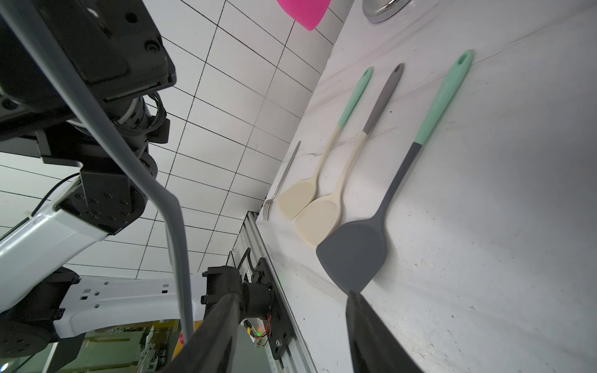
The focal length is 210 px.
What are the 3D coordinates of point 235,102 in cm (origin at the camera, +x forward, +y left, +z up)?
(58.0, 15.1, 21.7)

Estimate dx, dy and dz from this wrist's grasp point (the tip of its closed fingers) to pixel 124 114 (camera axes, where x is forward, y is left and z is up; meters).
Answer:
(0.049, 0.116, 0.097)

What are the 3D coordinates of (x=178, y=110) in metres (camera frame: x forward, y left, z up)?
(0.533, 0.286, 0.181)

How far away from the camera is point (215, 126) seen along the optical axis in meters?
0.58

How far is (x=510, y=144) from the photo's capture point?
203 mm

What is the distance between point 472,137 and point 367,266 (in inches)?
7.18

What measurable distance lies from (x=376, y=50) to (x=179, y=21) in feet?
1.43

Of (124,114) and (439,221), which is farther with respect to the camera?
(439,221)

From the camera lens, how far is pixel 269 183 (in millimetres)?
713

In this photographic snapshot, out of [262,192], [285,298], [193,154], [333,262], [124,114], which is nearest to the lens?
[124,114]

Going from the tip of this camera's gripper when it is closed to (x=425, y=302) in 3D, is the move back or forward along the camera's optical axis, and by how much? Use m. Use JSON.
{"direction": "forward", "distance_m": 0.130}

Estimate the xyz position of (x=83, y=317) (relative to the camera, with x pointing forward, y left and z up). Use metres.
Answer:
(0.293, 0.291, -0.173)

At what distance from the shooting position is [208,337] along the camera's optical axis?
69mm

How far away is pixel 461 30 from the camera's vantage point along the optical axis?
27.4cm

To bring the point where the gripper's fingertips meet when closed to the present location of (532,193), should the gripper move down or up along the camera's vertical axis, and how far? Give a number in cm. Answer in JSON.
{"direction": "up", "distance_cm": 4.5}

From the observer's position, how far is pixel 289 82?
24.26 inches

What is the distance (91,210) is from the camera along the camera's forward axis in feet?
0.68

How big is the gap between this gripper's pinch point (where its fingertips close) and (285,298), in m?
0.37

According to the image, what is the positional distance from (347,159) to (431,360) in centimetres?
27.8

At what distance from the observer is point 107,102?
0.12m

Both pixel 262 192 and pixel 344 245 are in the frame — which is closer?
pixel 344 245

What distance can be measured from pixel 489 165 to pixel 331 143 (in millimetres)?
259

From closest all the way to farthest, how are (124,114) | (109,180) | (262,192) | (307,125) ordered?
(124,114) < (109,180) < (307,125) < (262,192)

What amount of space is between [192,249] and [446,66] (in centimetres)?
75.7

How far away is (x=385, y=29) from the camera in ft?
1.30

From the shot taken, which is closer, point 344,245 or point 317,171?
point 344,245

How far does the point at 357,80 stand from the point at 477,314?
0.39 meters
